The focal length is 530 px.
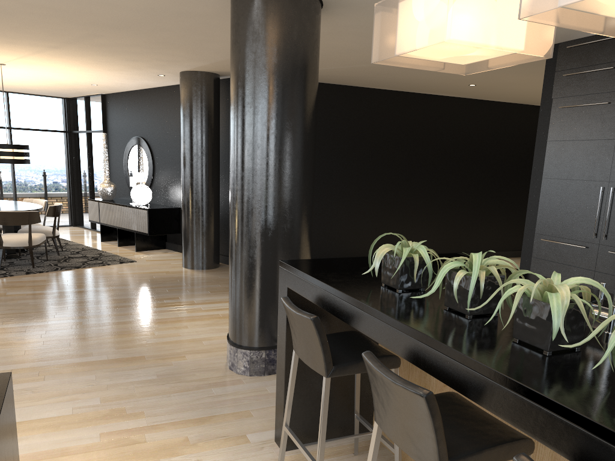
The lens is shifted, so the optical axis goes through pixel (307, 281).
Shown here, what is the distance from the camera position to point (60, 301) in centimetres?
582

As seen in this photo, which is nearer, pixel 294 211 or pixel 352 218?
pixel 294 211

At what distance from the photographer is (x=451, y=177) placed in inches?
354

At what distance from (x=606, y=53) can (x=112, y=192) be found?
26.8 ft

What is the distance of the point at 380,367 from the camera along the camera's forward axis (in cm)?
171

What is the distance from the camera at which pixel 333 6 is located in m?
3.99

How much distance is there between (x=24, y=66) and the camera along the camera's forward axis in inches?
290

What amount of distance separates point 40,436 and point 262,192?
2044 mm

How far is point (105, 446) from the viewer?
2.95 metres

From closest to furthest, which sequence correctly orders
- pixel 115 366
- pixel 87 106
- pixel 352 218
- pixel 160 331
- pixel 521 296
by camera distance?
pixel 521 296 < pixel 115 366 < pixel 160 331 < pixel 352 218 < pixel 87 106

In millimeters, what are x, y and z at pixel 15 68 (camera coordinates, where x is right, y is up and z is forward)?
(-4169, 3035, 7566)

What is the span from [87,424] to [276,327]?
1440 mm

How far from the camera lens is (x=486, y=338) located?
1.65 m

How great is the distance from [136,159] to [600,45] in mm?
7680

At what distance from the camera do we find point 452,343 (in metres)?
1.60

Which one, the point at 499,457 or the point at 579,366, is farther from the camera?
the point at 499,457

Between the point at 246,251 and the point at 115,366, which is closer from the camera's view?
the point at 246,251

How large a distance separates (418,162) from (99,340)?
597 centimetres

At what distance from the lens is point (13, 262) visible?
25.2 ft

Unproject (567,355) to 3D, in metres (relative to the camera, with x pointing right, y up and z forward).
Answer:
(0.75, -0.21, 1.53)

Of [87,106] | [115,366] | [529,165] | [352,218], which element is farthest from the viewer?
[87,106]

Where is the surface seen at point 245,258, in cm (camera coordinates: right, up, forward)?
(-44, 16, 381)

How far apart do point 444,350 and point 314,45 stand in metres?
2.93
